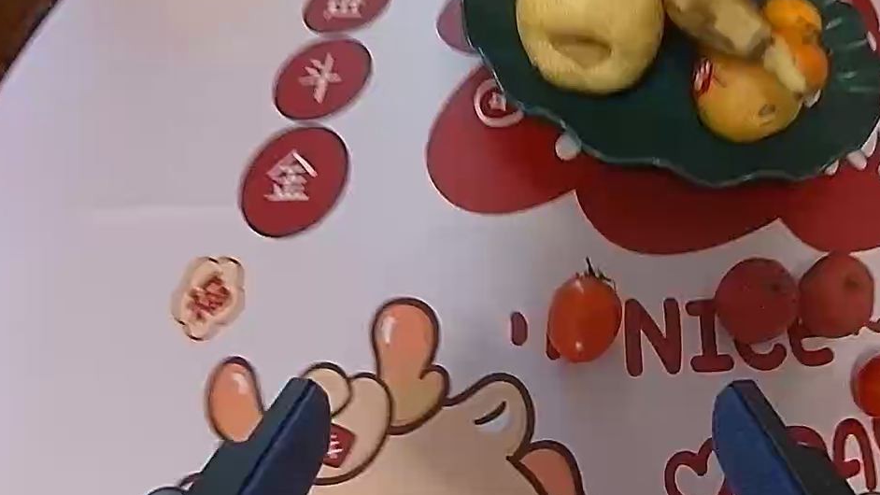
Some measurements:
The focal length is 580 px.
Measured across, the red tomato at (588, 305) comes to 3.0 cm.
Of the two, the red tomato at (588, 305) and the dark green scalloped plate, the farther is the dark green scalloped plate.
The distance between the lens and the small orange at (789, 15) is 27.3 cm.
